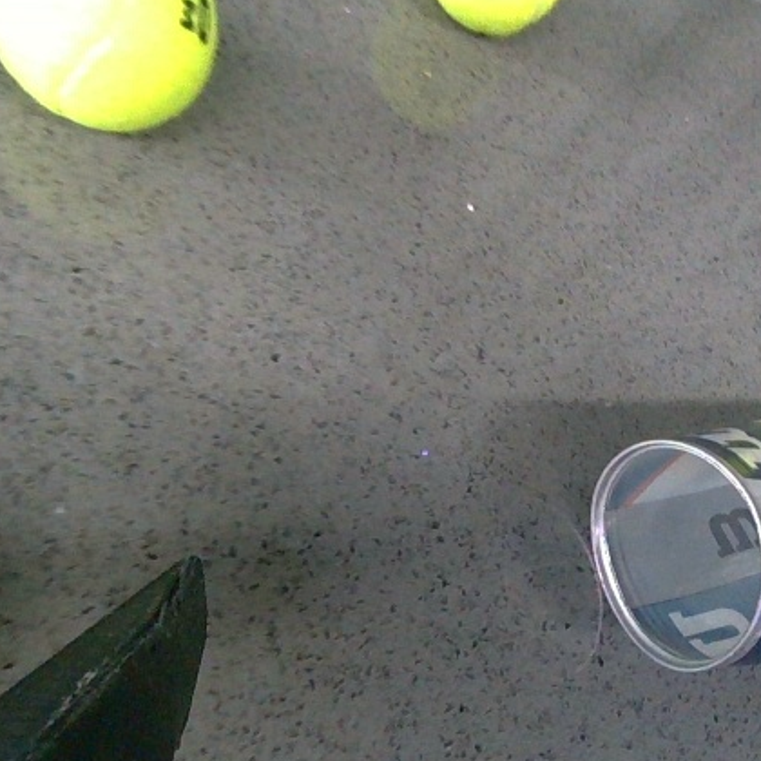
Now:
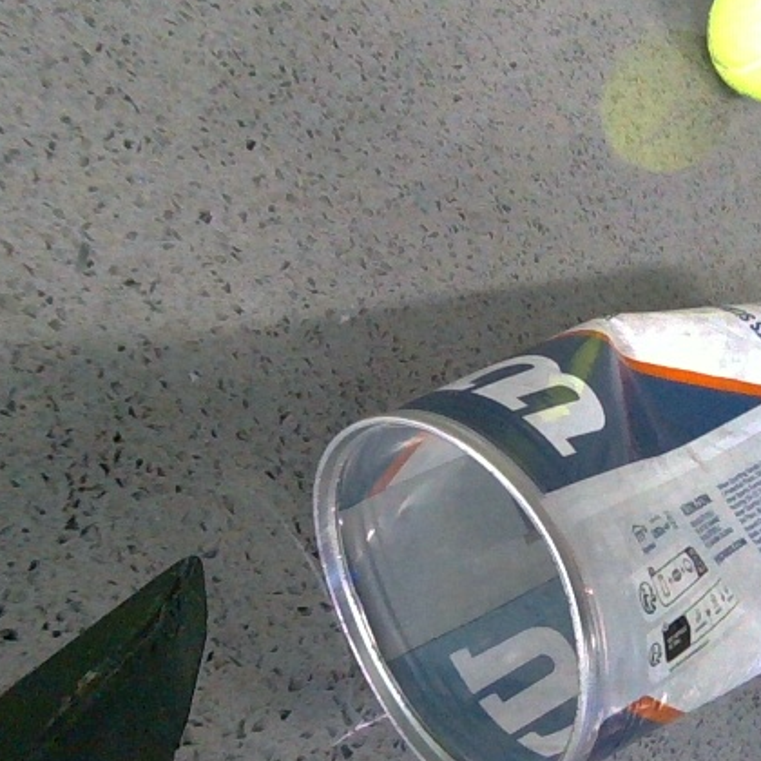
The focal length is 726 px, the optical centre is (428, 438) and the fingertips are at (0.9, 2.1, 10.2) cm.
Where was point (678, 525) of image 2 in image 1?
out of view
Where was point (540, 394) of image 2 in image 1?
[738, 442]
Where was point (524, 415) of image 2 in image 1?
[731, 454]
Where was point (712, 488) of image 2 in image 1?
out of view
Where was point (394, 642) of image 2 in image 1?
[632, 599]
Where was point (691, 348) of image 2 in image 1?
out of view
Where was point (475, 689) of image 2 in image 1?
[685, 634]
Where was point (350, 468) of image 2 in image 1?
[617, 482]
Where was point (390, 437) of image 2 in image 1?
[648, 461]
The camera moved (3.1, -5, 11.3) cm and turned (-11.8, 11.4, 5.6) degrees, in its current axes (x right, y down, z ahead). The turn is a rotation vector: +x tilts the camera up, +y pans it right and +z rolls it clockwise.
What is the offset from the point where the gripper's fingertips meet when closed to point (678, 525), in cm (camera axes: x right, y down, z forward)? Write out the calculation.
Match in image 1: out of view, so can't triangulate
Estimated depth ≈ 14.6 cm
Right of the camera = (x - centre x) × depth / focal length = (678 - 428) × 14.6 / 726 = 5.0 cm
Down from the camera = (y - centre y) × depth / focal length = (525 - 438) × 14.6 / 726 = 1.7 cm
From the fingertips = (right, down, depth) - fingertips = (5.0, 1.7, 14.6) - (0.9, 2.1, 10.2) = (4.1, -0.4, 4.4) cm
Between the fingers? no
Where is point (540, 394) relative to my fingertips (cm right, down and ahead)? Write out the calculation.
Match in image 1: (738, 442)
Lens distortion: small
With the camera's turn undone = (738, 442) rotated by (11.8, -11.4, -5.6) degrees = (575, 272)
Shift in y = 272 - 394 = -122 px
Pixels from centre = 272 - 438 = -166 px
Depth = (focal length × move down - pixels from centre × move ahead) / shift = (726 × (-5) - (-166) × 11.3) / (-122) = (-3630 - (-1875.8)) / (-122) = -1754.2 / (-122) = 14.4 cm
Right of the camera = (x - centre x) × depth / focal length = (540 - 428) × 14.4 / 726 = 2.2 cm
Down from the camera = (y - centre y) × depth / focal length = (394 - 438) × 14.4 / 726 = -0.9 cm
From the fingertips = (right, down, depth) - fingertips = (2.2, -0.9, 14.4) - (0.9, 2.1, 10.2) = (1.3, -3.0, 4.2) cm
Between the fingers? no
